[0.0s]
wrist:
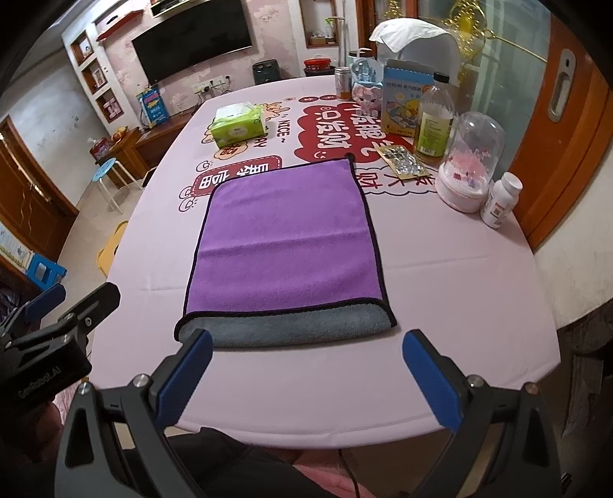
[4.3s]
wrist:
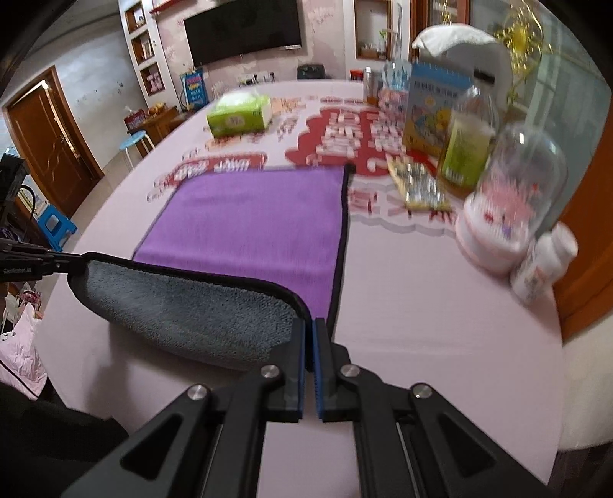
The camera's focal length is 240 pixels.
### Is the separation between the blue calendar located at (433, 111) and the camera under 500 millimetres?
yep

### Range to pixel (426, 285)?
approximately 229 millimetres

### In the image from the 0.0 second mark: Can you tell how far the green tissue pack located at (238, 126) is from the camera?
approximately 502 millimetres

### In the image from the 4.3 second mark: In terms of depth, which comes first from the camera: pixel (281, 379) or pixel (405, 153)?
pixel (281, 379)

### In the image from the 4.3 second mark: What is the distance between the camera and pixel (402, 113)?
approximately 406 millimetres

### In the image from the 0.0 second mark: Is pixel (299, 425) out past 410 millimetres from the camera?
nope

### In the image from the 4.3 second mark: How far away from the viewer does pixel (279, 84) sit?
approximately 742 millimetres

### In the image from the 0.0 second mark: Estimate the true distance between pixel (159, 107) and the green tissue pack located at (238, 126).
approximately 2212 millimetres

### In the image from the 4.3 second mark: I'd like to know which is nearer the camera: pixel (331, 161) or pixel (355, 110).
pixel (331, 161)

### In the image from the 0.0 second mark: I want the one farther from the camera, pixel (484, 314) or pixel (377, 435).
pixel (484, 314)

